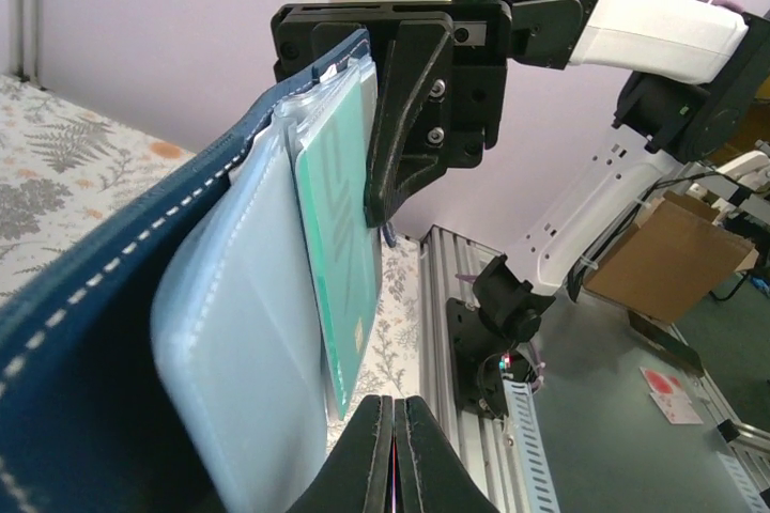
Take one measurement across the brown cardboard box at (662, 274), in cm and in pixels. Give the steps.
True size ≈ 21.6 cm
Edge pixels: (631, 308), (710, 224)
Size in pixels = √((710 − 631)² + (308 − 224)²) = 115 px
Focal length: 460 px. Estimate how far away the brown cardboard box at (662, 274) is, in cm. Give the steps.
Distance from the camera = focal length × true size / size in pixels = 460 × 21.6 / 115 = 86.4 cm
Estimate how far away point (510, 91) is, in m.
0.74
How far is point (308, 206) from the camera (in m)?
0.09
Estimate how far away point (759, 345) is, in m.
3.26
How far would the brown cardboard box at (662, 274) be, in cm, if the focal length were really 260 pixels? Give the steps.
Distance from the camera = focal length × true size / size in pixels = 260 × 21.6 / 115 = 48.8 cm
